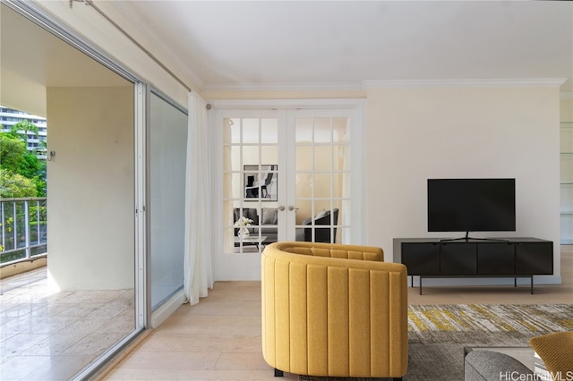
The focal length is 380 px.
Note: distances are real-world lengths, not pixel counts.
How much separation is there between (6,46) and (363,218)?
151 inches

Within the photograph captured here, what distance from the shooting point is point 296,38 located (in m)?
3.29

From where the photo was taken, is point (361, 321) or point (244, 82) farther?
point (244, 82)

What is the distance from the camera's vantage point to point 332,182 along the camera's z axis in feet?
16.1

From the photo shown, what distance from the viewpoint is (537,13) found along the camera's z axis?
287 centimetres

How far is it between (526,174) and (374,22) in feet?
9.91

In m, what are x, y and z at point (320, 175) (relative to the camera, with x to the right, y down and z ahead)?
(0.44, -0.19, 4.93)

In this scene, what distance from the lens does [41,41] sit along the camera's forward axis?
7.99 feet

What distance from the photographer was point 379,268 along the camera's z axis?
6.95 ft

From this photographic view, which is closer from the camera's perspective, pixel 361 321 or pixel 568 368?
pixel 568 368

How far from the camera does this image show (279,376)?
2.42 metres

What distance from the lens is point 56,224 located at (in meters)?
2.77

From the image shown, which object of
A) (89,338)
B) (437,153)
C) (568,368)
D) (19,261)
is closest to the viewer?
(568,368)

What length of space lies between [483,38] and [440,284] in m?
2.85

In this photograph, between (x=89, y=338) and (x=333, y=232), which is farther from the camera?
(x=333, y=232)

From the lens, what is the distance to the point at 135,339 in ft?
9.75

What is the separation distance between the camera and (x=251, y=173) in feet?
16.2

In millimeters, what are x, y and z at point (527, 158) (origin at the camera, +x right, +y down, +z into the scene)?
(2971, -391, 4652)

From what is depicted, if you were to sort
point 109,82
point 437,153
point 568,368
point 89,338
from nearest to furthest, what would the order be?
point 568,368 → point 89,338 → point 109,82 → point 437,153

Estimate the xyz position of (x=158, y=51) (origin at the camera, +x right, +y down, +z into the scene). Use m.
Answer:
(-1.17, -1.27, 3.45)

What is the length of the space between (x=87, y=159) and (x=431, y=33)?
3188 mm

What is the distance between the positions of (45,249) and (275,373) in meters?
1.70

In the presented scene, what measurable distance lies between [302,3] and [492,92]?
3.11 meters
